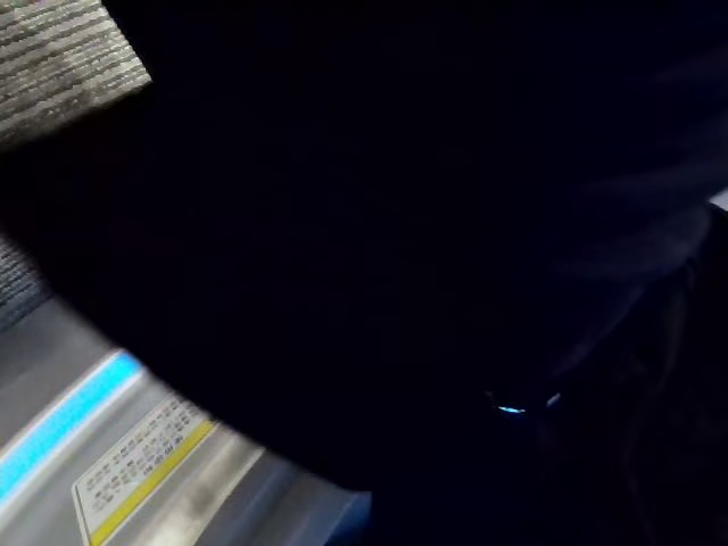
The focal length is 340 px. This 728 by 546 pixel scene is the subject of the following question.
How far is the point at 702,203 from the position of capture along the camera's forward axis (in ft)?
0.202

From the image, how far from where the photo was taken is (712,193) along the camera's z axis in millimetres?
61

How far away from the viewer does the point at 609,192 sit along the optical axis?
5.9 cm

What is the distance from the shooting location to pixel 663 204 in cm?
6.1

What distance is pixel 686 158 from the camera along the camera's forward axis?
0.190ft

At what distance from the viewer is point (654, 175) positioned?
59 mm

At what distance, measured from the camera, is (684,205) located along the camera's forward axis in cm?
6.2
